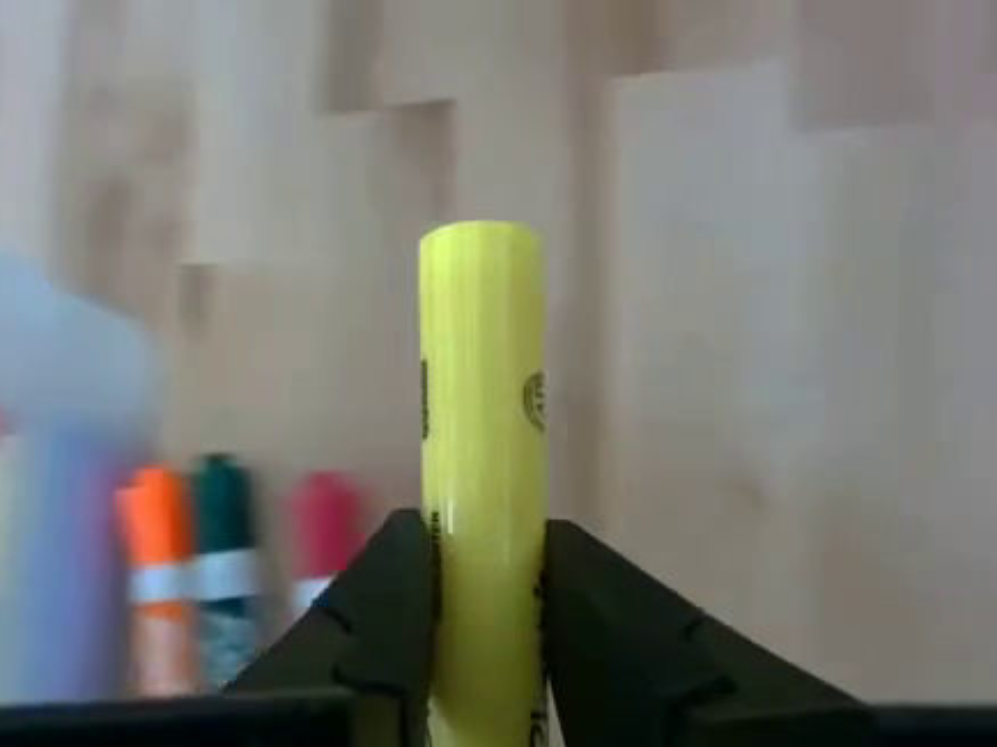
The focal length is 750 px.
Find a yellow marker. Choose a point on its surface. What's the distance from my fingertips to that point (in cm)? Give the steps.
Where the fingertips would meet: at (495, 551), depth ≈ 11.0 cm
Yellow marker: at (483, 456), depth ≈ 10.2 cm
Forward = object depth - fingertip depth = 10.2 - 11.0 = -0.8 cm
Right of the fingertips ≈ -0.2 cm
Down from the fingertips ≈ -1.4 cm
Total distance = √(forward² + right² + down²) = √((-0.8)² + (-0.2)² + (-1.4)²) = 1.6 cm
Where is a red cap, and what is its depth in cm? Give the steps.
Pixel: (325, 502)
Edges: (297, 524), (357, 524)
Apparent size = 357 - 297 = 60 px
Actual size ≈ 1.6 cm
Depth = focal length × actual size / apparent size = 750 × 1.6 / 60 = 20.0 cm
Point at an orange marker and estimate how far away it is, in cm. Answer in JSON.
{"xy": [152, 497], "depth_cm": 21.6}
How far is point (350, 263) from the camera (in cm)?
22.0
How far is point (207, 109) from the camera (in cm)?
24.2
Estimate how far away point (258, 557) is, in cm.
22.0
